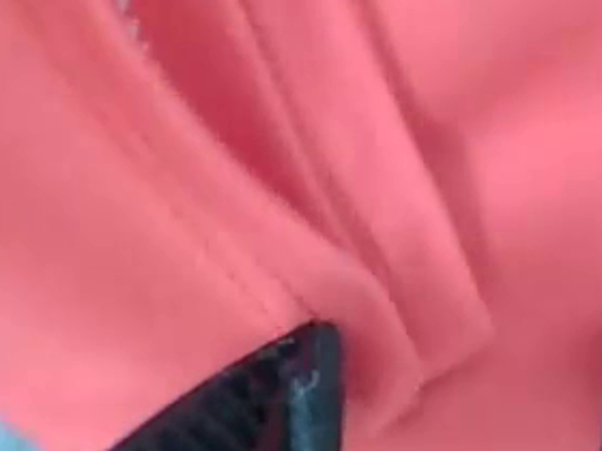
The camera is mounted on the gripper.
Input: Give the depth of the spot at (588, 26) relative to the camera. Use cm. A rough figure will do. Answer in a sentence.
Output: The camera is separated from the spot at (588, 26) by 12 centimetres.
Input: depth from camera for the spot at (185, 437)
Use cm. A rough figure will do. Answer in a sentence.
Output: By my estimate, the spot at (185, 437) is 11 centimetres from the camera.
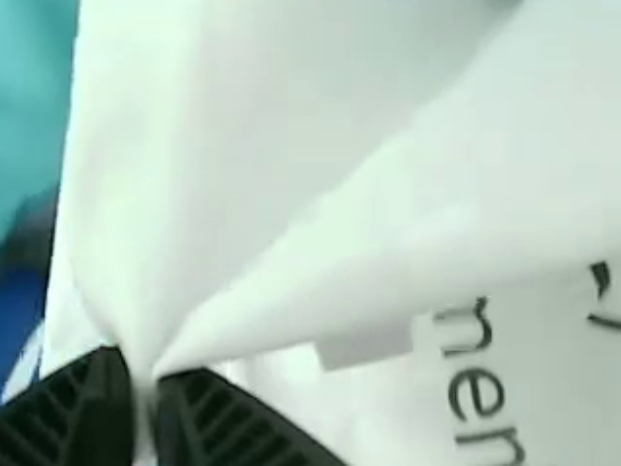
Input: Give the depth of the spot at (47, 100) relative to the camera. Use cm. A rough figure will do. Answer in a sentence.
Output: The camera is separated from the spot at (47, 100) by 16 centimetres.
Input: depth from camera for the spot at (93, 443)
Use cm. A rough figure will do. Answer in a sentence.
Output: By my estimate, the spot at (93, 443) is 11 centimetres from the camera.
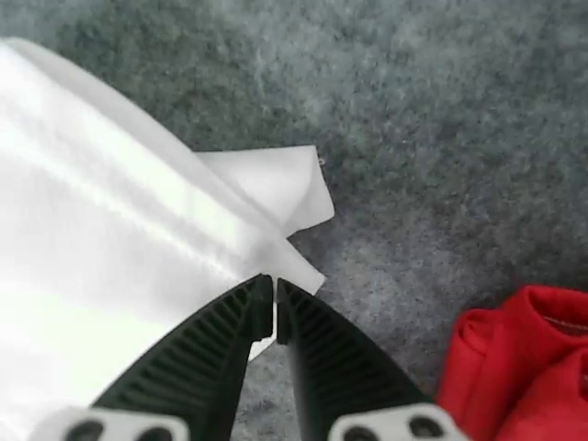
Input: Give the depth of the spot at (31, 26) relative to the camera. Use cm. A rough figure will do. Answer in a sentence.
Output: The camera is separated from the spot at (31, 26) by 12 centimetres.
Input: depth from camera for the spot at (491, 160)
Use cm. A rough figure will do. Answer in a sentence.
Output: By my estimate, the spot at (491, 160) is 13 centimetres from the camera.
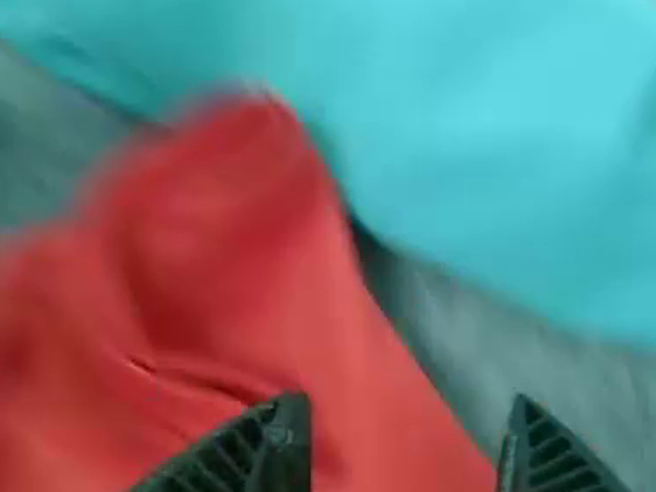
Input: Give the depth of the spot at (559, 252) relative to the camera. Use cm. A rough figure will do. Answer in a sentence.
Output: The camera is separated from the spot at (559, 252) by 21 centimetres.
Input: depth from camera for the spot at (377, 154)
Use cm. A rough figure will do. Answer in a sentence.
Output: By my estimate, the spot at (377, 154) is 21 centimetres from the camera.
